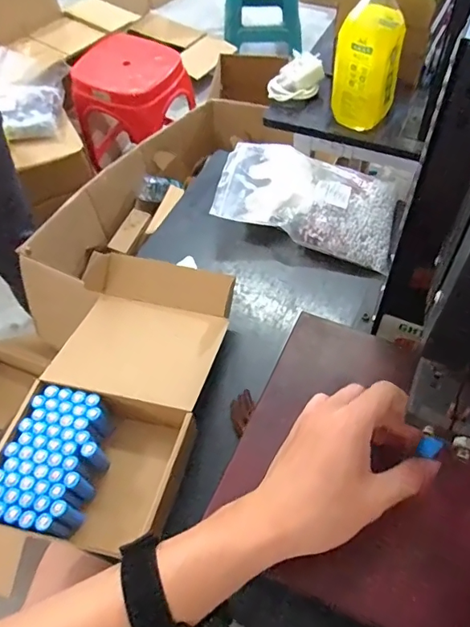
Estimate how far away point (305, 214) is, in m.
0.634
